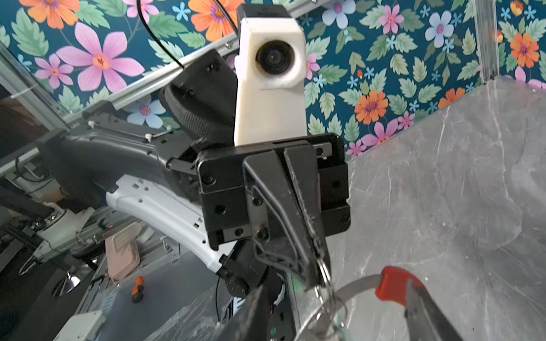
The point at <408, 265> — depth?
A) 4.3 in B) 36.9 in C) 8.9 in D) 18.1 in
D) 18.1 in
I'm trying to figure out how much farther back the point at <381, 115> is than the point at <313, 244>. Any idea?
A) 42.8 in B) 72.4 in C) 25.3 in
C) 25.3 in
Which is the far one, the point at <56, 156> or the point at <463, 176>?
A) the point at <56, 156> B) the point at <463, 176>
B) the point at <463, 176>
